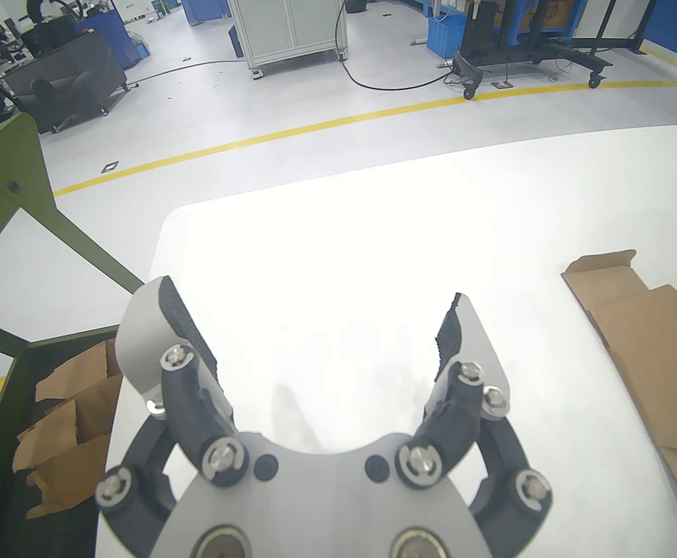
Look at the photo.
1. is pixel (177, 61) more distant from the lens than pixel (48, 303)
yep
2. is pixel (228, 257) more distant from the lens than pixel (503, 332)
yep
3. is pixel (374, 351) more distant from the lens than pixel (131, 204)
nope
4. Work out how far pixel (217, 87) is from the camera's viewpoint. Tell me briefly.
235.4 cm.
5. What's the length of the vector from pixel (48, 303) to pixel (177, 61)? Tell me briefly.
356.4 cm or so.
